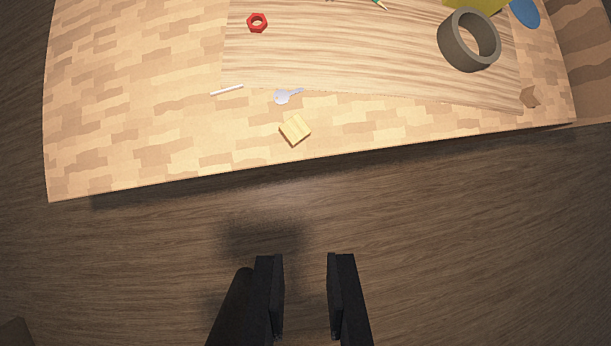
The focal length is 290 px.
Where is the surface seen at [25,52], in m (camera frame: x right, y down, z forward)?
(-1.556, -0.667, 0.954)

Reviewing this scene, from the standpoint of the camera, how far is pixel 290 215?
42.48 inches

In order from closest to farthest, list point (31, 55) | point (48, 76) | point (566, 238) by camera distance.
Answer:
1. point (48, 76)
2. point (31, 55)
3. point (566, 238)

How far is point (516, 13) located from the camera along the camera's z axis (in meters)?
0.403

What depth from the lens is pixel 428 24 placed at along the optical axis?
388 mm

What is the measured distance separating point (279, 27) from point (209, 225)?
86.4 centimetres

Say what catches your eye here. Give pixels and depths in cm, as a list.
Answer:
- block [295,130]: 34.2 cm
- nut [256,18]: 36.0 cm
- coaster [526,13]: 40.6 cm
- key [284,95]: 36.7 cm

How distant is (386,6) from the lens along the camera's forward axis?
1.254 feet

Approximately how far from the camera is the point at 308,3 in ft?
1.221

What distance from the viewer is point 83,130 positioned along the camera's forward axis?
34.4 cm

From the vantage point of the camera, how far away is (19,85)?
95.4 centimetres

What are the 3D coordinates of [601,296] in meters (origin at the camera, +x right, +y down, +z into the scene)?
(2.409, 1.007, 1.285)

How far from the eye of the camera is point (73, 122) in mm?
342

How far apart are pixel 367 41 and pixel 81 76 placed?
44.8cm

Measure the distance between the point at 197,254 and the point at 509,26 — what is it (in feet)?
3.946

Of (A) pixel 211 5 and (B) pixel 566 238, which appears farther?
(B) pixel 566 238

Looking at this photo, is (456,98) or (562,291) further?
(562,291)

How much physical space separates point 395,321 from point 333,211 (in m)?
0.588
